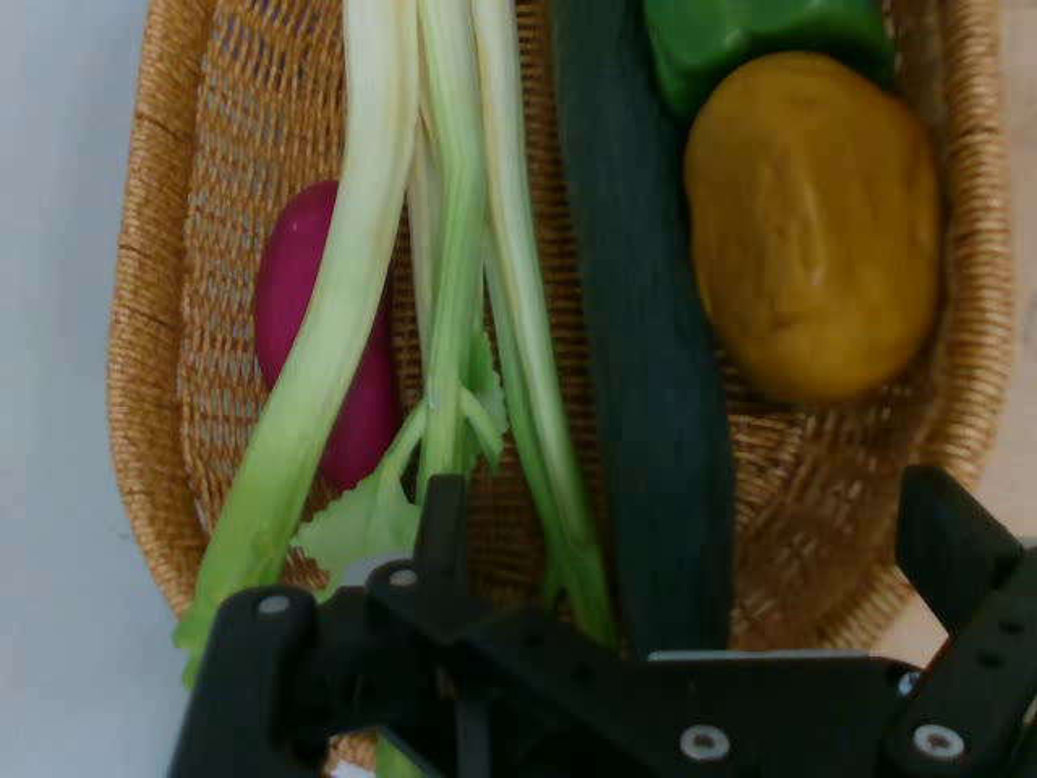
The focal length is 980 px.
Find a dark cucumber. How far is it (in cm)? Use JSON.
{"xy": [639, 373], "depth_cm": 26.3}
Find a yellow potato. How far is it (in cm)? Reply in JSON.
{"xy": [810, 219], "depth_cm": 24.2}
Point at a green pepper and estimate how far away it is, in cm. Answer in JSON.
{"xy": [755, 36], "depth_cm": 26.7}
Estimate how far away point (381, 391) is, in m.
0.323
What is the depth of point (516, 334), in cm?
31.4
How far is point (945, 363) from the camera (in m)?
0.243
